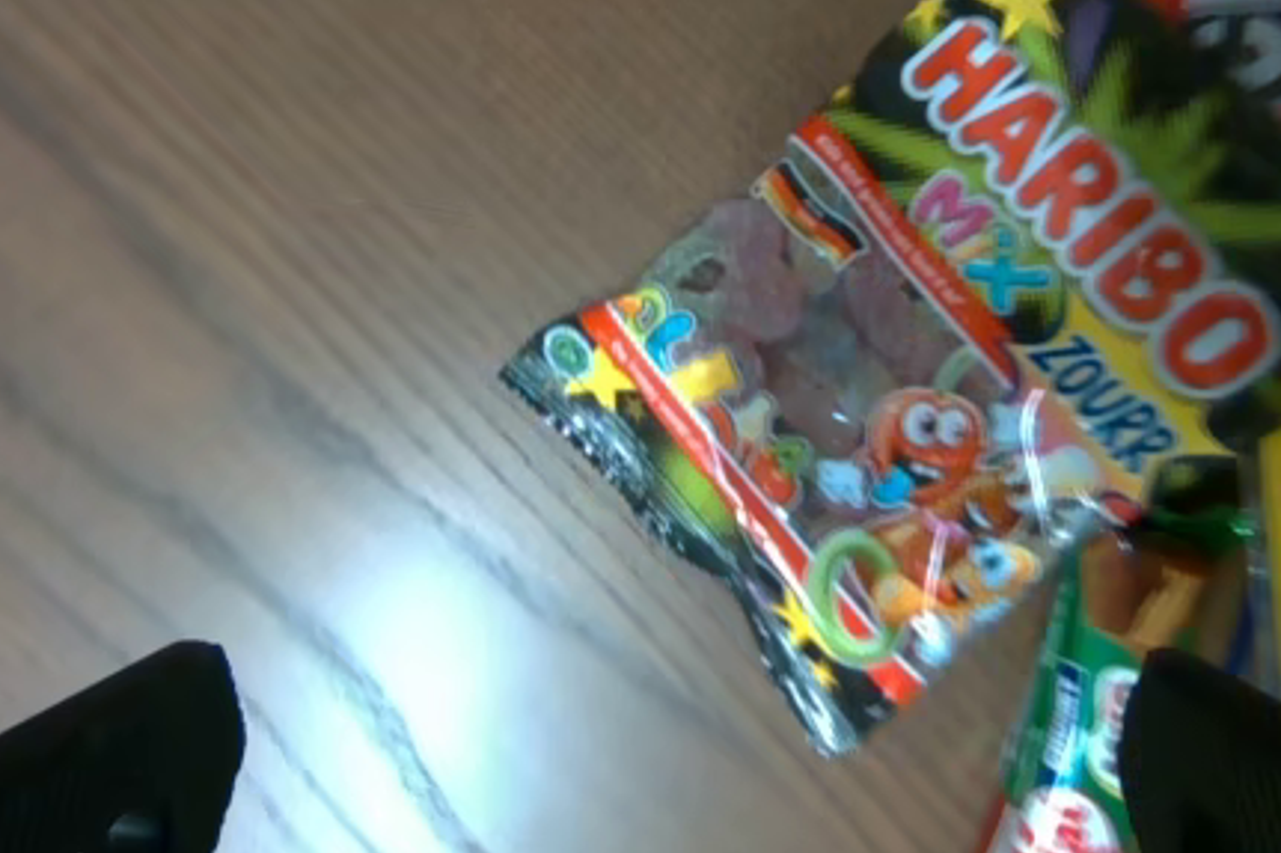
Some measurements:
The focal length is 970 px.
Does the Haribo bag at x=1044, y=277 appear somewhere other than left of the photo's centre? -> yes
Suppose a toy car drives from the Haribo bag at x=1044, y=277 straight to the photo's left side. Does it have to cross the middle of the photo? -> yes
